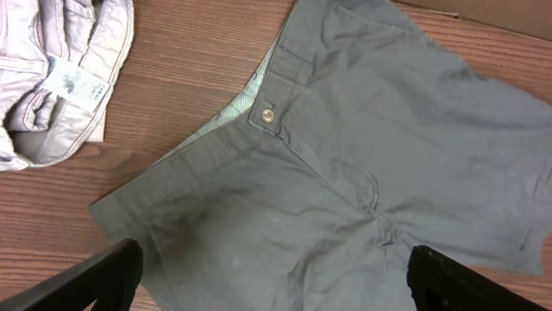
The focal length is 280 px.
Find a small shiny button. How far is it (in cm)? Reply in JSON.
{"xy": [267, 113], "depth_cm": 35.5}
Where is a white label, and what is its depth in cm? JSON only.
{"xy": [70, 81], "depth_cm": 28.7}
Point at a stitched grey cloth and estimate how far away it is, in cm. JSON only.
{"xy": [380, 158], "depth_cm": 38.5}
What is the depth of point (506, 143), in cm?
42.4
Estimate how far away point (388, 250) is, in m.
0.390
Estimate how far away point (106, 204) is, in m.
0.322
